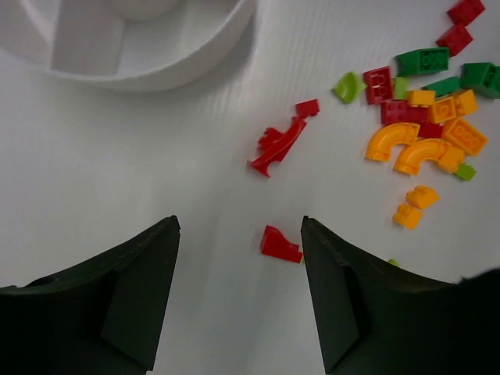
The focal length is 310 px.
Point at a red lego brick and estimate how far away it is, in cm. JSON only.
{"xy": [377, 80], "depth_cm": 22.0}
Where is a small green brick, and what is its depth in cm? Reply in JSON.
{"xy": [430, 60], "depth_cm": 21.1}
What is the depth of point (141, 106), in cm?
21.8
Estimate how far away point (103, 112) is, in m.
0.218
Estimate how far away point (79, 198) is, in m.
0.230
